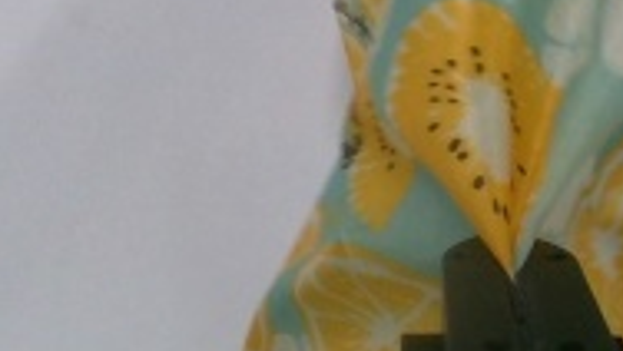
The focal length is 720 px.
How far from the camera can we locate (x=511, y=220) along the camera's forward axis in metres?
0.11

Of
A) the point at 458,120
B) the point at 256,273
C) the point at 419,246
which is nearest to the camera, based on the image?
the point at 458,120

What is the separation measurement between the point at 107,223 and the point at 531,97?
29.7 cm

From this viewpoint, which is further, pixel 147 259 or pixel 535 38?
pixel 147 259

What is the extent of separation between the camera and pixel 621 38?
0.403ft

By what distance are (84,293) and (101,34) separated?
0.14m

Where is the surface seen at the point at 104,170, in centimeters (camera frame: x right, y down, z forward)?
(-10.2, -0.1, 38.8)

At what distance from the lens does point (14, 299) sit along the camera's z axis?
0.37 metres

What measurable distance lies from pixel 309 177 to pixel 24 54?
0.16 metres

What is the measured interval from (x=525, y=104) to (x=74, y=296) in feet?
0.99

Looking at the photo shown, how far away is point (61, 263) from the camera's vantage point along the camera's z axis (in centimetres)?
37.5

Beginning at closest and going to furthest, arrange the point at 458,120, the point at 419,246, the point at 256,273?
the point at 458,120 < the point at 419,246 < the point at 256,273

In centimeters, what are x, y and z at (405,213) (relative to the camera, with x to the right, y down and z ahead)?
(1.8, 0.7, 13.8)

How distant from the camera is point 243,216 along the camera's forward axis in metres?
0.38

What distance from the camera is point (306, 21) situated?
0.41 m

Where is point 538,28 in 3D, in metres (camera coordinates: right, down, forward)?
(0.038, -0.025, 0.119)

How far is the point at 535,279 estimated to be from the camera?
3.75 inches

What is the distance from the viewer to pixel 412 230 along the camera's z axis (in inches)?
5.41

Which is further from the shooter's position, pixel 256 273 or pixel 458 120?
pixel 256 273

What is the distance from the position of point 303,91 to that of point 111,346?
16.1 centimetres

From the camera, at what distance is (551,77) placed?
120mm

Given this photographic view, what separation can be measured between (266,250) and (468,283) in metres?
0.28

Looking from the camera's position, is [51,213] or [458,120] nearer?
[458,120]
